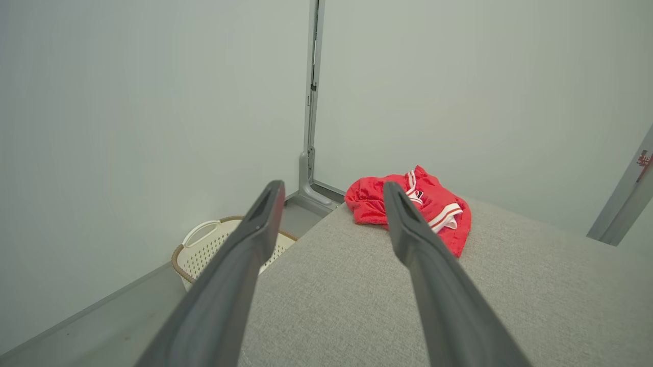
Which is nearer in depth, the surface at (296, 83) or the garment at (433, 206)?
the garment at (433, 206)

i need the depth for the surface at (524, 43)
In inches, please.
24.2 inches

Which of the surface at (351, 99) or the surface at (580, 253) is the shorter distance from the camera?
the surface at (580, 253)

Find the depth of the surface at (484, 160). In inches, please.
29.5 inches

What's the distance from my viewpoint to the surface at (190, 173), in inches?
24.2 inches

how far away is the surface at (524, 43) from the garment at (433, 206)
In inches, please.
22.6 inches

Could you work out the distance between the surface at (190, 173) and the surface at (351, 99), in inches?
23.8 inches

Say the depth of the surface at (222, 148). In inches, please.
26.5 inches

